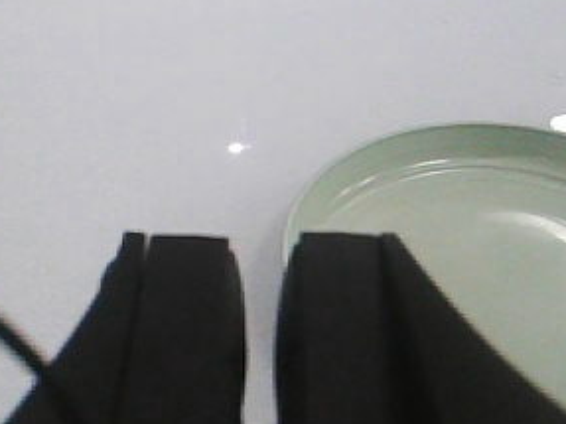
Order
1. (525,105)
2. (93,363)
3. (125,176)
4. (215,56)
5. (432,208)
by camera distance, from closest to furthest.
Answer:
(93,363)
(432,208)
(125,176)
(525,105)
(215,56)

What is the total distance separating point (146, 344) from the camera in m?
0.094

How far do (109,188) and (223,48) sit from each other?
0.161 m

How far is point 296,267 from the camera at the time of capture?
111mm

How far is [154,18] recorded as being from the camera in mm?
686

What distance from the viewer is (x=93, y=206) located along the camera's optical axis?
0.521 metres

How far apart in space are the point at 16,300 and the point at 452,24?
354mm

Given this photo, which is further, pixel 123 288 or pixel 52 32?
pixel 52 32

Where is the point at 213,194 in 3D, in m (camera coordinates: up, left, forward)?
(0.010, 0.037, 0.524)

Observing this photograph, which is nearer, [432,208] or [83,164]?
[432,208]

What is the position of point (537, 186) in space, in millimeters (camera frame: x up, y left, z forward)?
(14, -130, 502)

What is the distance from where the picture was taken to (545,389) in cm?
40.9

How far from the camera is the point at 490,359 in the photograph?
89 millimetres

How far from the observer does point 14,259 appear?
19.29 inches

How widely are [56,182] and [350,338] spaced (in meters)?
0.458

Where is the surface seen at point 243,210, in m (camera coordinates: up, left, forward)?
(0.001, 0.021, 0.512)

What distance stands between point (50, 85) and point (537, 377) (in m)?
0.359

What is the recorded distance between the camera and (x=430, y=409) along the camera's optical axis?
0.274 feet

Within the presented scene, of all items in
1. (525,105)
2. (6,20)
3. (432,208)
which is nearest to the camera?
(432,208)

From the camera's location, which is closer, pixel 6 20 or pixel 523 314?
pixel 523 314

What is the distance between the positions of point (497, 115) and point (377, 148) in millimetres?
103

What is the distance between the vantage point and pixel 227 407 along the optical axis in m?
0.087
